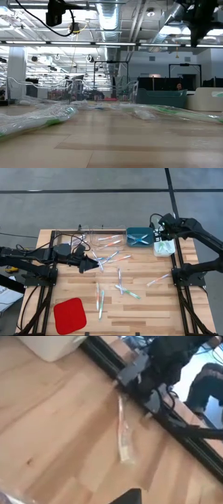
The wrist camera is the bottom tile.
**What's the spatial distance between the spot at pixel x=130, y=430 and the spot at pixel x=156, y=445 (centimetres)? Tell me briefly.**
~7.3 cm

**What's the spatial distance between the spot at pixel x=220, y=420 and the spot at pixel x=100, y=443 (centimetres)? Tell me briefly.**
~200.3 cm

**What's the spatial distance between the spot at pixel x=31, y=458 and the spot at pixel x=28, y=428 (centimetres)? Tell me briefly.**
~5.2 cm

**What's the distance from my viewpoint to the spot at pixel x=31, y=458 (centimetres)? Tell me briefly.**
Somewhere near 42.6 cm.

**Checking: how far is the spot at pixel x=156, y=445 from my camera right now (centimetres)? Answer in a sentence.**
It's about 62.0 cm away.

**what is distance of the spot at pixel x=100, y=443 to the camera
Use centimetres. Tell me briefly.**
About 52.3 cm.

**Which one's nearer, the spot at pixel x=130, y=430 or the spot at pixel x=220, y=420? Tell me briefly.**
The spot at pixel x=130, y=430, by the look of it.

